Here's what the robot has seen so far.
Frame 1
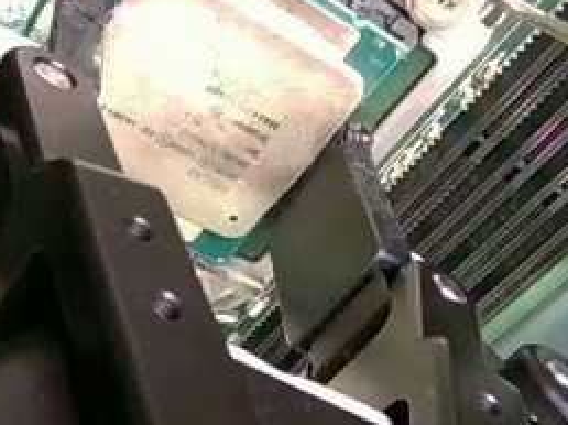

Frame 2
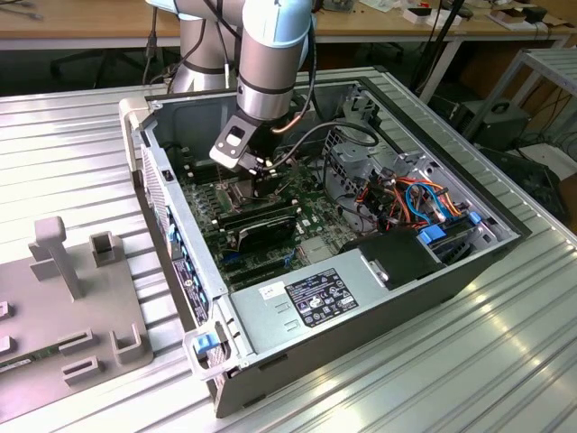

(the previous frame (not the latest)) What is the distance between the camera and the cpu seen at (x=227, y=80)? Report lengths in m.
0.141 metres

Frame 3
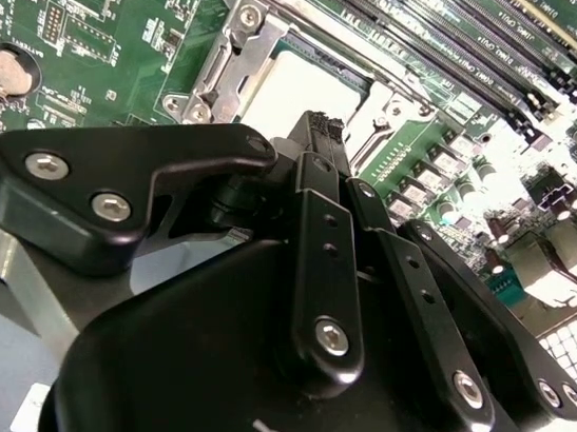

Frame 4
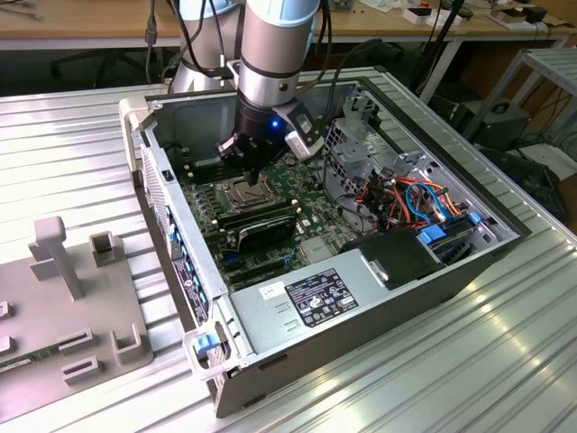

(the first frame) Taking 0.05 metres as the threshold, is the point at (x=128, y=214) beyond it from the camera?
yes

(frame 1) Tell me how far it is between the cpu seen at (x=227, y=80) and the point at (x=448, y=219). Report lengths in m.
0.056 metres

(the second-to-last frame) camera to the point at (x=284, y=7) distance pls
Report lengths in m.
0.158 metres

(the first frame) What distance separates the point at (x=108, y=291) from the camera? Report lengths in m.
0.079 metres

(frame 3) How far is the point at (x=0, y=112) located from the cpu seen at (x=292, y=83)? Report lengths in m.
0.141 metres

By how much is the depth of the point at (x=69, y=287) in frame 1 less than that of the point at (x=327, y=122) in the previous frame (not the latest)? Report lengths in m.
0.081 metres

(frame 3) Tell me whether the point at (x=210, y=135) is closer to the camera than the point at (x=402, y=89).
yes

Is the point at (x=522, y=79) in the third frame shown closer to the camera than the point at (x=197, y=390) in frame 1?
no

